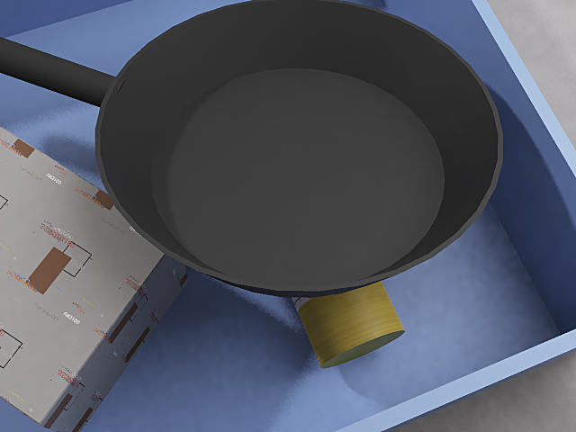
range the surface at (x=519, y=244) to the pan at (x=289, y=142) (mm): 190
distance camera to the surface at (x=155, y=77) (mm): 490
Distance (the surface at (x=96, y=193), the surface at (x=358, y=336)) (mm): 183
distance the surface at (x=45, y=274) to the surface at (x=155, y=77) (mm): 146
